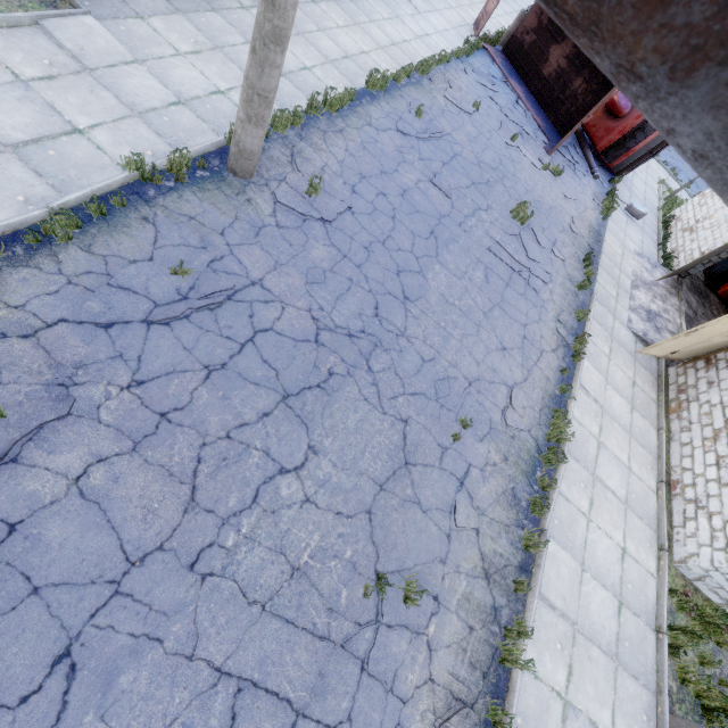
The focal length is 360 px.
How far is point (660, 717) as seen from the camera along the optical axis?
5.97 m

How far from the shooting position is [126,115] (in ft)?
19.7

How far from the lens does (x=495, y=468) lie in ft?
21.4

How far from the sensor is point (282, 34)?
4.77 meters

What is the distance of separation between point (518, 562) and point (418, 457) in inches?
94.6

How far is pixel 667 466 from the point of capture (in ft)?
30.3

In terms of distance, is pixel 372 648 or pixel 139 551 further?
pixel 372 648

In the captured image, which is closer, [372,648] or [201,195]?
[372,648]

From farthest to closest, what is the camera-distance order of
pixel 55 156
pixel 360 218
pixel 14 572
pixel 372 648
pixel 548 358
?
pixel 548 358 → pixel 360 218 → pixel 55 156 → pixel 372 648 → pixel 14 572

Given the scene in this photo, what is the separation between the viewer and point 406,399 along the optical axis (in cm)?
629

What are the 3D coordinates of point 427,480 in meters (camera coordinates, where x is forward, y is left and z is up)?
(5.82, -1.01, -1.86)

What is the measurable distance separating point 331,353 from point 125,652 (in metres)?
4.22

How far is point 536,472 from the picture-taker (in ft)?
23.0

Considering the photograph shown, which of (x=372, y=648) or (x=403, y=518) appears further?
(x=403, y=518)

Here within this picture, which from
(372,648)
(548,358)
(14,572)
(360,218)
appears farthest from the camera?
(548,358)

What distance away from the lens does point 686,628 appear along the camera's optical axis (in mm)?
6672

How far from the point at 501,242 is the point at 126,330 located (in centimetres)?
901

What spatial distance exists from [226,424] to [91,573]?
195 centimetres

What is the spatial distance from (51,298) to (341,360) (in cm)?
384

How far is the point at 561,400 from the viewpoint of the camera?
8.32 metres

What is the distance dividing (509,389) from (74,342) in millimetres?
7325

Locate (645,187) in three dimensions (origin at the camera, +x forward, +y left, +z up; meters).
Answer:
(19.52, -15.09, 9.48)

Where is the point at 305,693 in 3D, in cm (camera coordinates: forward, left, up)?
(397, 64, -359)
